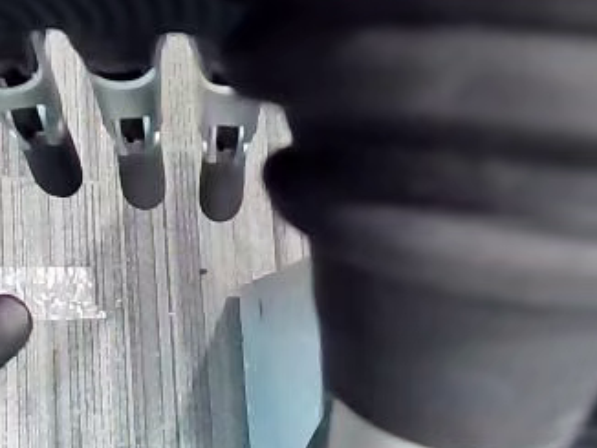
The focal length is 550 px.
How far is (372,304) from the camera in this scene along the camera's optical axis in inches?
2.55

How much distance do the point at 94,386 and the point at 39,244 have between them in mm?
161

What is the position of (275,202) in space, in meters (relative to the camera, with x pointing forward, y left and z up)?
(0.068, 0.003, 0.002)

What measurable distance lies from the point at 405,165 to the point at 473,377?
0.026m

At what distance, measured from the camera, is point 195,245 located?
63.3 cm

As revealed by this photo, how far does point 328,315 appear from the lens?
0.071m

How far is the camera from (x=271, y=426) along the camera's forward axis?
0.566 metres

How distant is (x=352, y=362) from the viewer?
70mm

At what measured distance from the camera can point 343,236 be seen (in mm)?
63

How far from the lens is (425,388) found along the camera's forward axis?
0.067 metres

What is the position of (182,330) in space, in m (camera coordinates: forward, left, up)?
(0.599, 0.130, -0.119)

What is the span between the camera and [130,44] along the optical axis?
0.090 meters

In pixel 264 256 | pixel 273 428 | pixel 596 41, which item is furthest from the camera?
pixel 264 256

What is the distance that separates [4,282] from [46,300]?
45 millimetres

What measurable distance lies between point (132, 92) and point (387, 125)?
0.119 m

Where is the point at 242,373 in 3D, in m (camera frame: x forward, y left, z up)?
(0.618, 0.064, -0.173)

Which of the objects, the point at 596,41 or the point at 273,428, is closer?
the point at 596,41

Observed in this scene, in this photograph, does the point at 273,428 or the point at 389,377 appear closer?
the point at 389,377

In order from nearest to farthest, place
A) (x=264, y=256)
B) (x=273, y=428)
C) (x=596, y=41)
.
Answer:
(x=596, y=41)
(x=273, y=428)
(x=264, y=256)

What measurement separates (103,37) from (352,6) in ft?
0.165

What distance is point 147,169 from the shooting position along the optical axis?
0.196 meters

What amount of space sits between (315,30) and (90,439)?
56.5 centimetres
